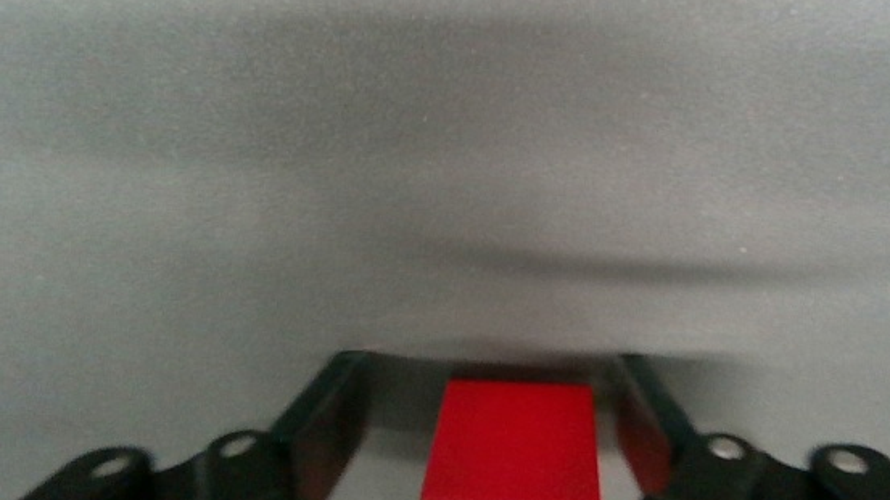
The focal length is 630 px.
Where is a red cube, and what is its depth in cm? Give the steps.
Position in the image: (512, 465)
Opposite edges: (427, 463), (597, 463)
Apparent span = 597 - 427 = 170 px
True span ≈ 3.4 cm
Distance from the camera = focal length × true span / apparent span = 630 × 3.4 / 170 = 12.6 cm
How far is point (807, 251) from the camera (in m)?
0.136
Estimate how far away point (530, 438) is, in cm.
13.0
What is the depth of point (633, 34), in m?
0.122
